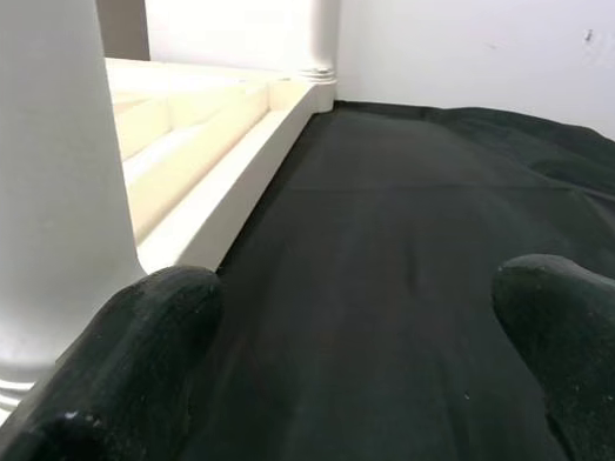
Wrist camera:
Quick sanity check: pixel (100,101) more than 6 cm out from the camera? True or false?
True

Can you tell me which is farther away, pixel (376,308) or pixel (572,20)?
Pixel (572,20)

How far does pixel (473,246) lie from the point of view of this shot (cm)?
Approximately 27.5 cm

What's the distance to pixel (553,154) from the camera position (cm)?
Approximately 49.7 cm

what is distance of pixel (436,447) to the camera
I need it in cm.
Approximately 14.7 cm

